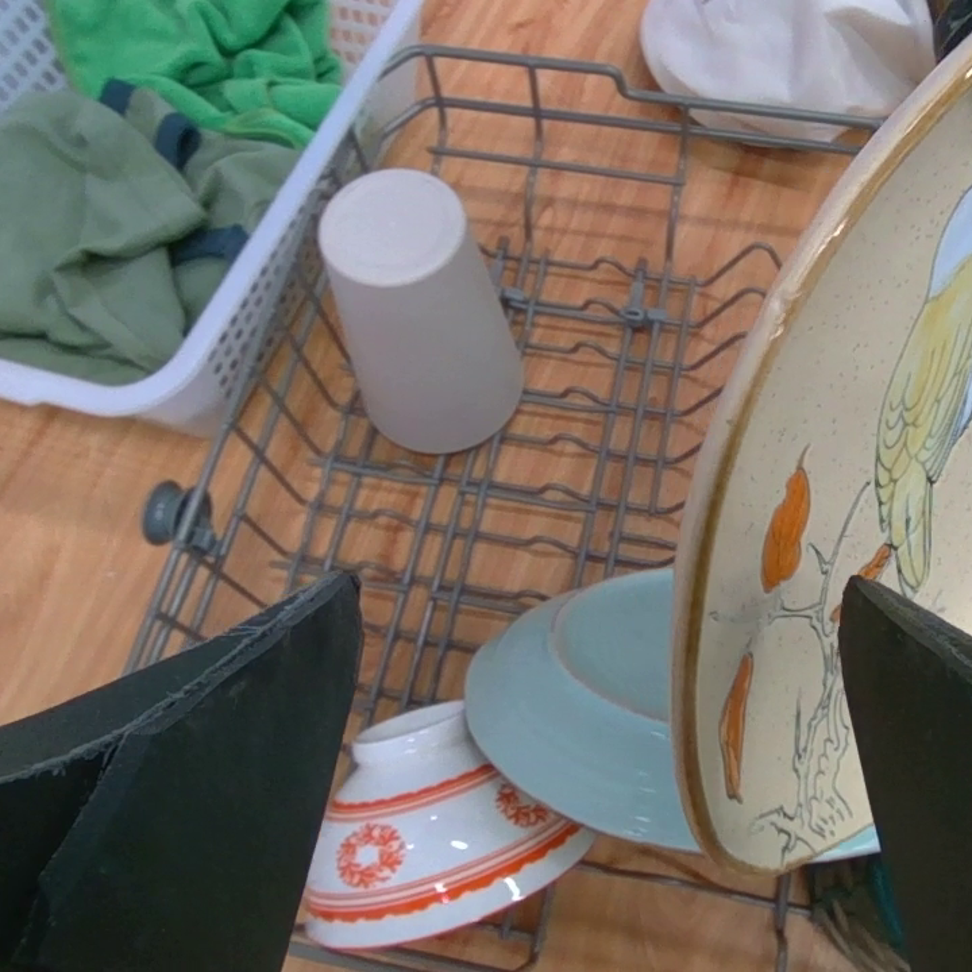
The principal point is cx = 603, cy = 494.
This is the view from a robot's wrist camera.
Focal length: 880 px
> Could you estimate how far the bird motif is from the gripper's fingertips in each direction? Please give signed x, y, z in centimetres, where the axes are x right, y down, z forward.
6.6, -4.2, 2.2
